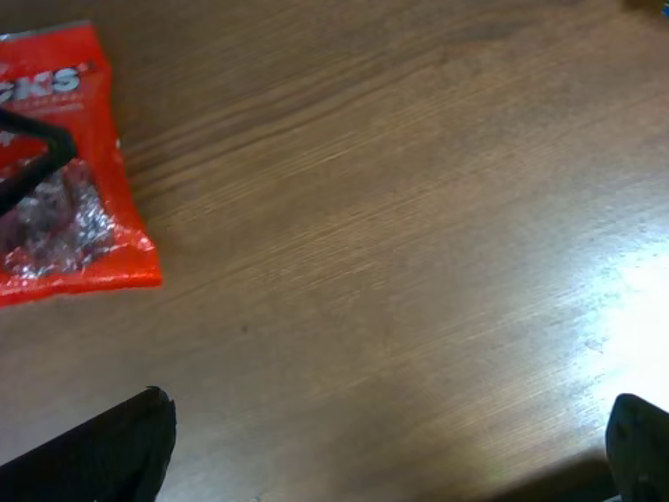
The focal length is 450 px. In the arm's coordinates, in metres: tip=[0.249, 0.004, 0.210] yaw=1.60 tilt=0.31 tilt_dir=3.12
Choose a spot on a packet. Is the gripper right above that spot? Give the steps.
Packet: at (73, 243)
Where the gripper would land: (385, 262)
Error right in the image: about -0.198 m
Error up in the image: about 0.015 m
Image right, in the arm's axes = (cos(yaw), sin(yaw)) = (cos(1.60), sin(1.60)) = (-0.029, 1.000)
Image up, in the arm's axes = (-sin(yaw), cos(yaw)) = (-1.000, -0.029)
Move = error right * image right + error up * image up = -0.198 * (-0.029, 1.000) + 0.015 * (-1.000, -0.029) = (-0.009, -0.198) m
Target = tip + move = (0.249, 0.004) + (-0.009, -0.198) = (0.240, -0.194) m
Distance to move = sqrt((-0.009)^2 + (-0.198)^2) = 0.198 m
Lined up (within 0.02 m)? 0.198 >= 0.02, so no
